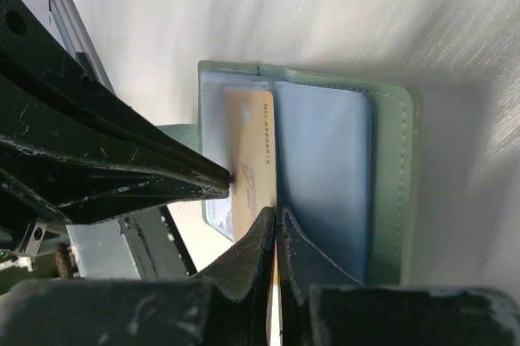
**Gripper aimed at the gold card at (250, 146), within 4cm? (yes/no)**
Yes

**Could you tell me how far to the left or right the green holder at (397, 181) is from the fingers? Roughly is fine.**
4cm to the right

